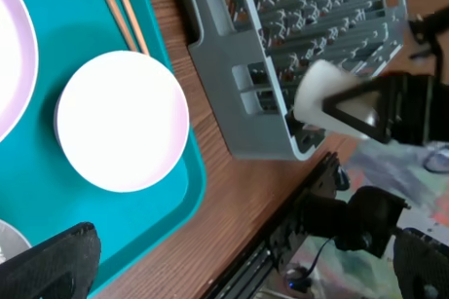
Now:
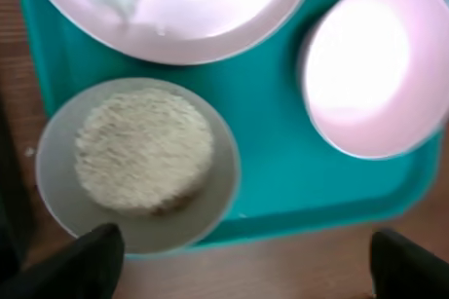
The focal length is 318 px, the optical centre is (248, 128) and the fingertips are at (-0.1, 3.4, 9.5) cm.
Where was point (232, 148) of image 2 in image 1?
[19, 234]
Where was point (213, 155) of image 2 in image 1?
[2, 252]
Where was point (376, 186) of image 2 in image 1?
[171, 199]
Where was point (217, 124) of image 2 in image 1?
out of view
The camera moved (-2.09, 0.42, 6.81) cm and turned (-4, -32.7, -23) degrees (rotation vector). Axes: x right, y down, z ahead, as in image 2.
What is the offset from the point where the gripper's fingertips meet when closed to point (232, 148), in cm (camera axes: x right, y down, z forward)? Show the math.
Same point in image 1: (19, 234)
Lens distortion: small, but the shift is too small to rely on once the turn is undone
Depth by eye ≈ 22.0 cm
Right of the camera = (x - centre x) × depth / focal length = (232 - 248) × 22.0 / 318 = -1.1 cm
Down from the camera = (y - centre y) × depth / focal length = (148 - 128) × 22.0 / 318 = 1.4 cm
Offset = (right, down, depth) - fingertips = (-1.1, 1.4, 22.0) - (-0.1, 3.4, 9.5) = (-1.0, -2.0, 12.5) cm
Between the fingers? no
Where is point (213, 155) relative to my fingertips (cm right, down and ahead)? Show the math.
Same point in image 1: (2, 252)
Lens distortion: small, but the shift is too small to rely on once the turn is undone
Depth by eye ≈ 23.8 cm
Right of the camera = (x - centre x) × depth / focal length = (213 - 248) × 23.8 / 318 = -2.6 cm
Down from the camera = (y - centre y) × depth / focal length = (155 - 128) × 23.8 / 318 = 2.0 cm
Offset = (right, down, depth) - fingertips = (-2.6, 2.0, 23.8) - (-0.1, 3.4, 9.5) = (-2.5, -1.4, 14.3) cm
Between the fingers? no
